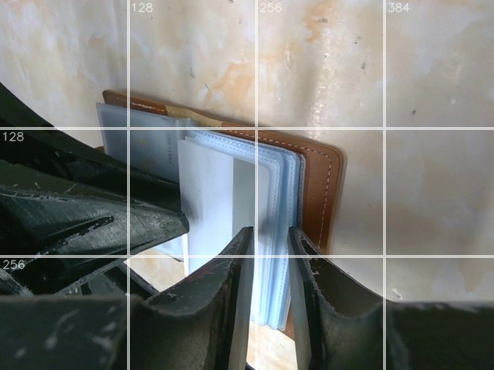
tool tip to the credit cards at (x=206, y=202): 4 cm
